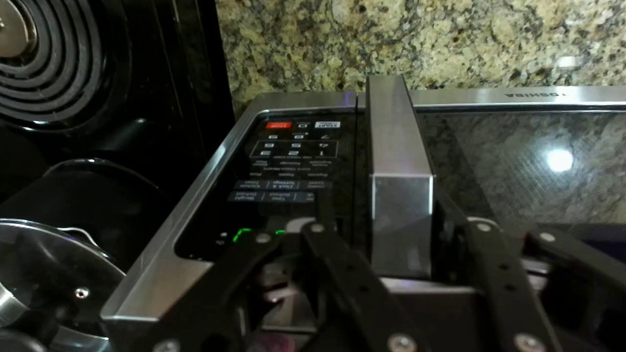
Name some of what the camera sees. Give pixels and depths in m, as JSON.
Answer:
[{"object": "control panel", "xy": [293, 161], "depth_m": 0.241}, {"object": "upright steel handle", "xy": [398, 142], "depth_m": 0.174}]

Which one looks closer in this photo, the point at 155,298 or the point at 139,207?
the point at 155,298

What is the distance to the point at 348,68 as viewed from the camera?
36.4cm

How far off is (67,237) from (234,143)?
169mm

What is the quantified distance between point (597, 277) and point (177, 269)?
5.96 inches

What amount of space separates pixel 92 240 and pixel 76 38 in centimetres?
17.5

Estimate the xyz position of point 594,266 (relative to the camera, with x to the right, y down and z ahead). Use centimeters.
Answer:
(8.1, 2.6, 10.5)

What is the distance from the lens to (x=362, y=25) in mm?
341

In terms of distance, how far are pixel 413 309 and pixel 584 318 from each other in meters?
0.057

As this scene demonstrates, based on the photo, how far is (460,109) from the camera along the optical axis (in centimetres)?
31.0

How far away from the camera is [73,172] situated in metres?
0.373

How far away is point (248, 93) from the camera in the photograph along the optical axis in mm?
389

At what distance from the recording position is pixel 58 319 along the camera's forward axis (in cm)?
33.4

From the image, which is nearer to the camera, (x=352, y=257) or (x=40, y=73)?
(x=352, y=257)

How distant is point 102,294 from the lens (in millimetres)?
327

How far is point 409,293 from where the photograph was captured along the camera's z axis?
0.096 m

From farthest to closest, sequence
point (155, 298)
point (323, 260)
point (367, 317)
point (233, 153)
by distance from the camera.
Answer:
1. point (233, 153)
2. point (155, 298)
3. point (323, 260)
4. point (367, 317)

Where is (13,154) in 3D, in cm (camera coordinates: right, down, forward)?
(-33.5, -2.5, 39.8)
